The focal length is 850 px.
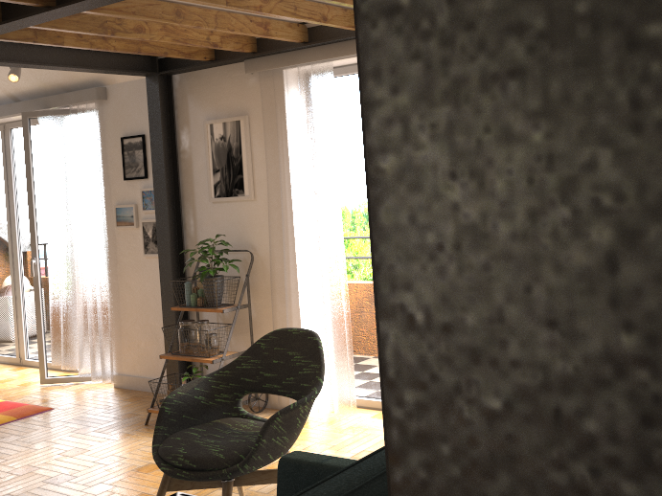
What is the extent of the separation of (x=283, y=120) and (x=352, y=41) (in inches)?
29.9

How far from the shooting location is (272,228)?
563cm

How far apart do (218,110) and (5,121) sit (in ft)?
9.35

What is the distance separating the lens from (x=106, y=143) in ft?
21.9

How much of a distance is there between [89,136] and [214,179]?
4.52 feet

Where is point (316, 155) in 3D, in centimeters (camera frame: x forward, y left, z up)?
(540, 9, 59)

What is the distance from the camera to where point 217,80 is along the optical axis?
19.3 feet

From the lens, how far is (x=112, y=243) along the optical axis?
669 cm

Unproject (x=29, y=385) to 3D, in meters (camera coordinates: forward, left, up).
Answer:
(7.18, 2.48, -1.12)

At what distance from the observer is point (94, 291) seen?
686cm

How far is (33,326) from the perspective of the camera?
793 centimetres

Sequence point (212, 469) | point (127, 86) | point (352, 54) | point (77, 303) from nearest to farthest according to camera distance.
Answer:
point (212, 469)
point (352, 54)
point (127, 86)
point (77, 303)

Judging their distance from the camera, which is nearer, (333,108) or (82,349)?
(333,108)

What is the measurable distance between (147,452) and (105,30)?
7.99 ft

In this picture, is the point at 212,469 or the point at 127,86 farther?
the point at 127,86

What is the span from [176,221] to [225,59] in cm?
129

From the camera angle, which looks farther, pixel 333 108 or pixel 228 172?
pixel 228 172

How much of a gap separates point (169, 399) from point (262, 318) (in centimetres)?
195

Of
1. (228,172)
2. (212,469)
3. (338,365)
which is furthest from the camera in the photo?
(228,172)

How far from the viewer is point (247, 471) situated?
11.4 ft

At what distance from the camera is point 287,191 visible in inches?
218

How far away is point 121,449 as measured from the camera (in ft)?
17.1

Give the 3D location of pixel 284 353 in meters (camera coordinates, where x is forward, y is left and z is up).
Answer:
(4.00, 0.22, -0.49)
